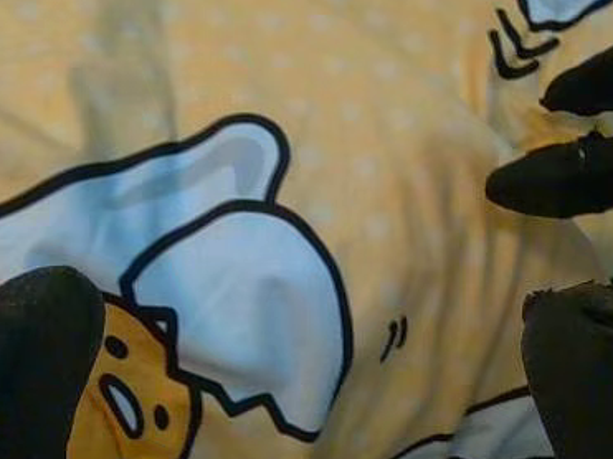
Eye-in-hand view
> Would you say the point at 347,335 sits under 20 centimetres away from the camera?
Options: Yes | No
No
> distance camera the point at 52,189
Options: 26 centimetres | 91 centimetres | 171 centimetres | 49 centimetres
26 centimetres
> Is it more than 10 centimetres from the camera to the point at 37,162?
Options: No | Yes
Yes
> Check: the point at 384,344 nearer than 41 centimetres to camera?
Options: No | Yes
Yes
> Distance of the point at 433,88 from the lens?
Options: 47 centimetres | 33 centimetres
33 centimetres
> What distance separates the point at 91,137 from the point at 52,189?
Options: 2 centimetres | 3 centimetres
3 centimetres
